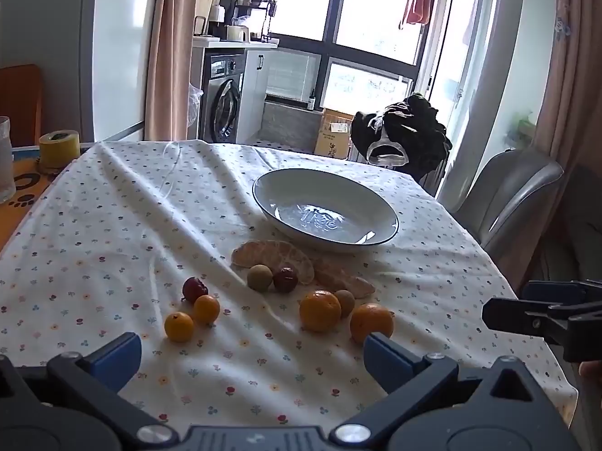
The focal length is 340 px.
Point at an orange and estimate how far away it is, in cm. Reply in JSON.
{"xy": [319, 309], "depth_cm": 30.0}
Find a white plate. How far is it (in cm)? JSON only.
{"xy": [324, 211], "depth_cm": 49.4}
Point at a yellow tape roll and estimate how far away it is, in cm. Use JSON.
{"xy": [59, 148], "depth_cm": 51.2}
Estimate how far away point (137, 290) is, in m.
0.325
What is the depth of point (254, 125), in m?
2.728
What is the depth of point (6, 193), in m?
0.418
